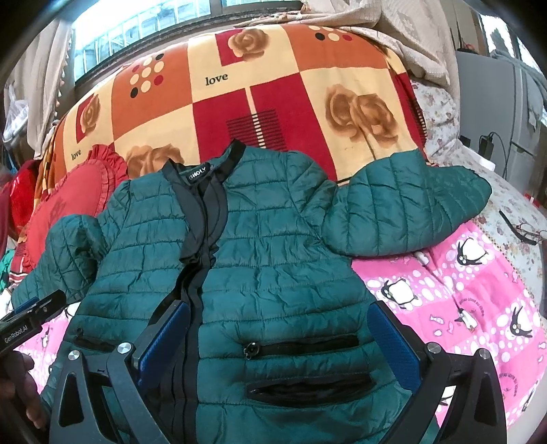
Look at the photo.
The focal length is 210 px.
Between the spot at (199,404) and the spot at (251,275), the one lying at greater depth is the spot at (251,275).
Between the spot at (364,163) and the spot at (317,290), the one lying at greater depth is the spot at (364,163).
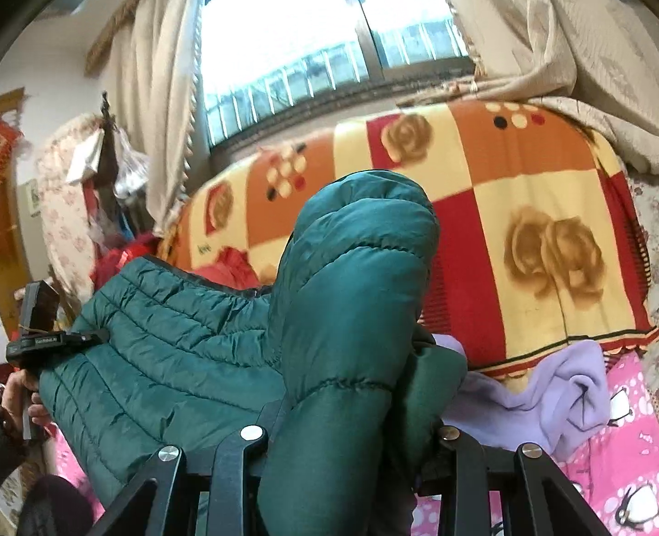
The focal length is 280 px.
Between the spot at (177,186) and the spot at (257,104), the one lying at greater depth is the spot at (257,104).
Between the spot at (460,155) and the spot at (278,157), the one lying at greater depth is the spot at (278,157).
